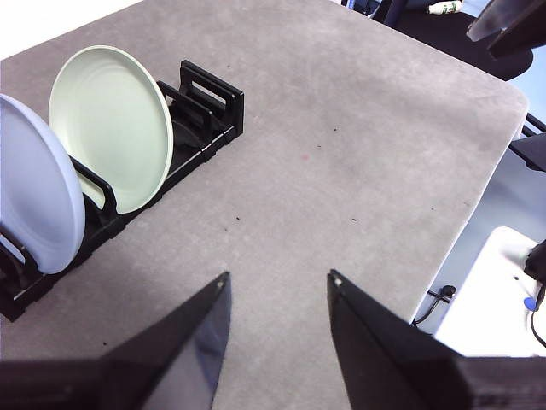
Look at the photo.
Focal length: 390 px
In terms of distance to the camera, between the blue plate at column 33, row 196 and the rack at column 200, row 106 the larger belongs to the rack.
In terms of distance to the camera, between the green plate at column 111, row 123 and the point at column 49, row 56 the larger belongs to the point at column 49, row 56.
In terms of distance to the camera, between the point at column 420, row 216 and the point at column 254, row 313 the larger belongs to the point at column 420, row 216.
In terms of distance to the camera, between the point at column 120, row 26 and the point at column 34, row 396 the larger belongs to the point at column 120, row 26.
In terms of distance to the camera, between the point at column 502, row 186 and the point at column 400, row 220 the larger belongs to the point at column 502, row 186.
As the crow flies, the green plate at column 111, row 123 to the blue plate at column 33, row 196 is 125 mm.
